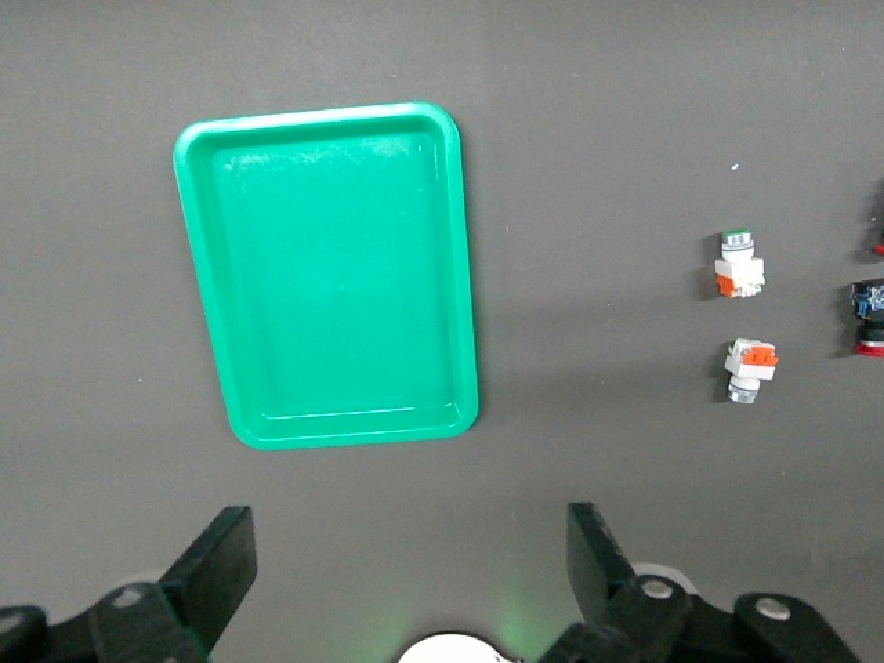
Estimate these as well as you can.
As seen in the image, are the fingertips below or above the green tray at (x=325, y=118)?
below
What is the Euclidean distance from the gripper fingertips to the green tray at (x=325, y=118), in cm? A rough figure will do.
42 cm
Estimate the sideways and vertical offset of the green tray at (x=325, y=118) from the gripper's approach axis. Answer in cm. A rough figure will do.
10 cm left, 23 cm up
